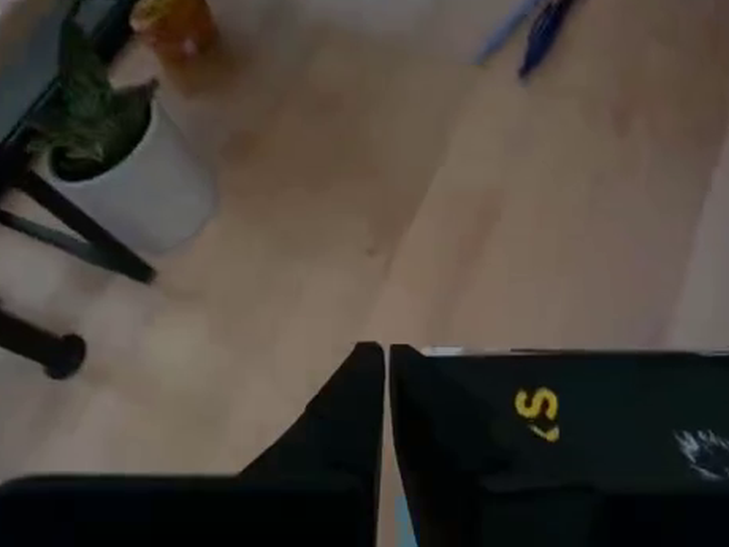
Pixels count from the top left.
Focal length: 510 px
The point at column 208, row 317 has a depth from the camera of 29.6 centimeters.
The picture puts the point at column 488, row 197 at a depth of 28.7 centimeters.
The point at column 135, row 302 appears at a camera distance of 31.5 centimeters.
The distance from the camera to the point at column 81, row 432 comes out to 28.0 centimeters.
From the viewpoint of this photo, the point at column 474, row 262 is 27.0 centimeters away.
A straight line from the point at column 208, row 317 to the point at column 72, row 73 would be 15.3 centimeters long.
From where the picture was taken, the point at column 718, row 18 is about 30.6 centimeters away.
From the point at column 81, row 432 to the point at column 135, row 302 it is 8.2 centimeters.
